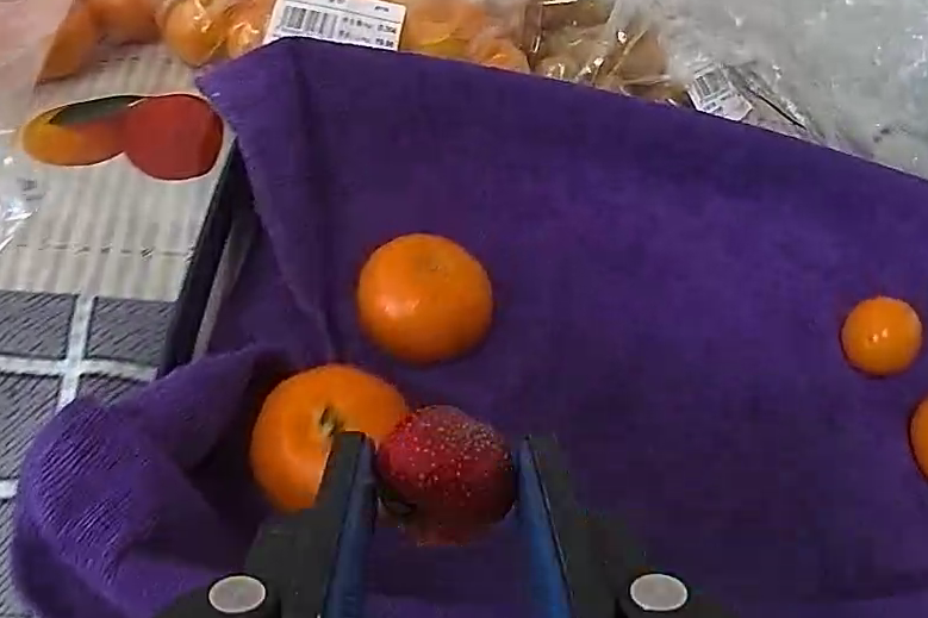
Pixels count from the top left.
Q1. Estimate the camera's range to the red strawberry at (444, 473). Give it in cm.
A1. roughly 11.5 cm

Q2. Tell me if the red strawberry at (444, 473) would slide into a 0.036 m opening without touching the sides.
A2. yes

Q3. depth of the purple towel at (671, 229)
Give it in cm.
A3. roughly 28.7 cm

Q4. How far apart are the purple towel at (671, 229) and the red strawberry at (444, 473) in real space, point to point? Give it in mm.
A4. roughly 201 mm

